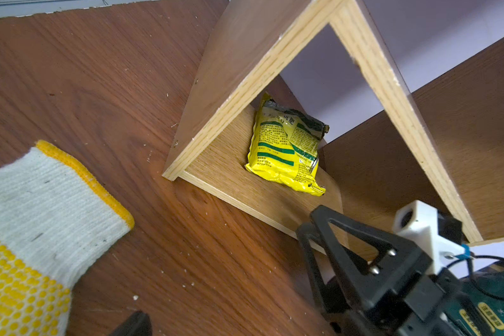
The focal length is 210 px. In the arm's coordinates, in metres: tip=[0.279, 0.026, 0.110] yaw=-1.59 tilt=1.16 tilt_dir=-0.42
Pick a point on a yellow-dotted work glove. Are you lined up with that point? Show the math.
Yellow-dotted work glove: pixel (5, 238)
Spot straight below the gripper: (155, 314)
Gap right in the picture ≈ -0.093 m
Gap up in the picture ≈ 0.032 m
Picture right, in the arm's axes = (cos(yaw), sin(yaw)) = (cos(-1.59), sin(-1.59)) = (-0.019, -1.000)
Picture up, in the arm's axes = (-sin(yaw), cos(yaw)) = (1.000, -0.019)
Move = gap right * picture right + gap up * picture up = -0.093 * (-0.019, -1.000) + 0.032 * (1.000, -0.019) = (0.034, 0.092) m
Goal = tip + move = (0.279, 0.026) + (0.034, 0.092) = (0.313, 0.118) m
Length of the move = sqrt(0.034^2 + 0.092^2) = 0.098 m
Lined up (within 0.02 m)? 0.098 >= 0.02, so no
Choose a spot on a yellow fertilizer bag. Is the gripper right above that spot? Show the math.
Yellow fertilizer bag: pixel (286, 146)
Spot straight below the gripper: (155, 314)
Gap right in the picture ≈ 0.106 m
Gap up in the picture ≈ 0.172 m
Picture right, in the arm's axes = (cos(yaw), sin(yaw)) = (cos(-1.59), sin(-1.59)) = (-0.019, -1.000)
Picture up, in the arm's axes = (-sin(yaw), cos(yaw)) = (1.000, -0.019)
Move = gap right * picture right + gap up * picture up = 0.106 * (-0.019, -1.000) + 0.172 * (1.000, -0.019) = (0.170, -0.109) m
Goal = tip + move = (0.279, 0.026) + (0.170, -0.109) = (0.449, -0.083) m
Length of the move = sqrt(0.170^2 + (-0.109)^2) = 0.202 m
Lined up (within 0.02 m)? 0.202 >= 0.02, so no
